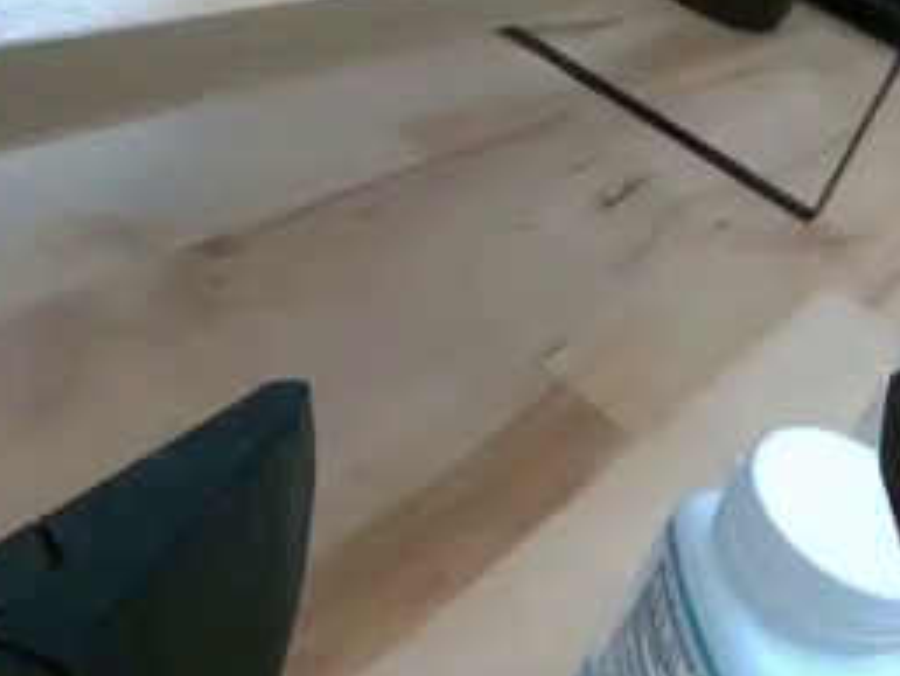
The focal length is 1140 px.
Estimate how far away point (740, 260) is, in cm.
43.4
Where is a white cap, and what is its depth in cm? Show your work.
Pixel: (807, 541)
Edges: (775, 432), (838, 650)
Size in the image = sqrt((838 - 775)^2 + (650 - 432)^2) = 227 px
Actual size: about 3.8 cm
Depth = focal length * actual size / size in the image = 1140 * 3.8 / 227 = 19.1 cm
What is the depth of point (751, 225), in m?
0.459
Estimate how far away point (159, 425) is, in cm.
27.6
